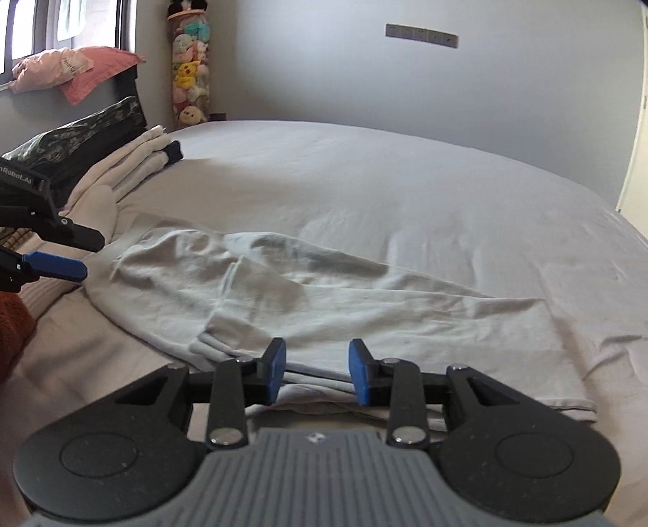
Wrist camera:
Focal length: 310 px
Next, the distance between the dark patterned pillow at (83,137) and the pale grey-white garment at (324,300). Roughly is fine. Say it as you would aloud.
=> Fifty centimetres
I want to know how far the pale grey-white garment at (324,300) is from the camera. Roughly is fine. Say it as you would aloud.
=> Twenty-nine centimetres
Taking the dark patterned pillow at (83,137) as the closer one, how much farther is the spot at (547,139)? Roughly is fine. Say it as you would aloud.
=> One hundred eight centimetres
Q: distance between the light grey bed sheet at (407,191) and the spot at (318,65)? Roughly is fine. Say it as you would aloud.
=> One hundred fifty-eight centimetres
